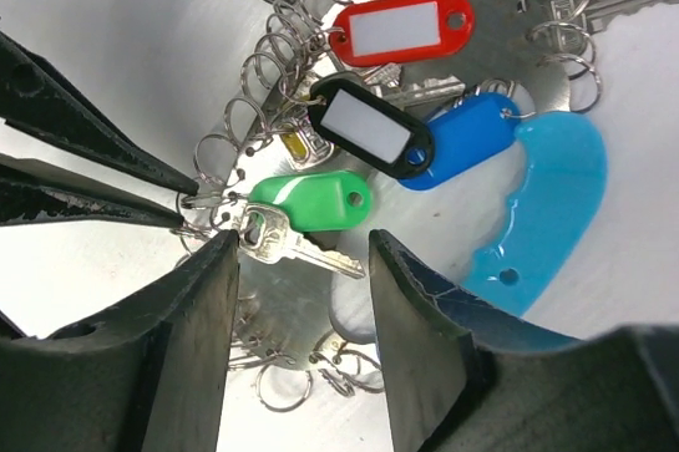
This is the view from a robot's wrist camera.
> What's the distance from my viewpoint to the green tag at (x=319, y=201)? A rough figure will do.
18 cm
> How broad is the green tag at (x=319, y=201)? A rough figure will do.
2 cm
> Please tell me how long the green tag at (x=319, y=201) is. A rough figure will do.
4 cm
